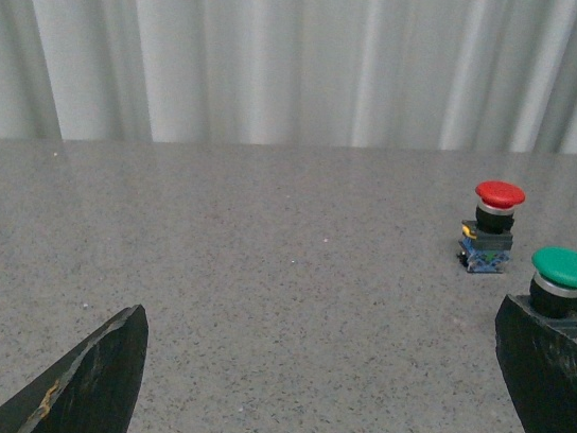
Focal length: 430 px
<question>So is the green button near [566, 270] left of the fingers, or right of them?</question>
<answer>right</answer>
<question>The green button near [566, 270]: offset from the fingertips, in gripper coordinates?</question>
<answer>Right: 17.1cm, then down: 8.3cm, then forward: 13.3cm.</answer>
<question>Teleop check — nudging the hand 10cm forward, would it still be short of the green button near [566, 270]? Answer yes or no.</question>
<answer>Yes.</answer>
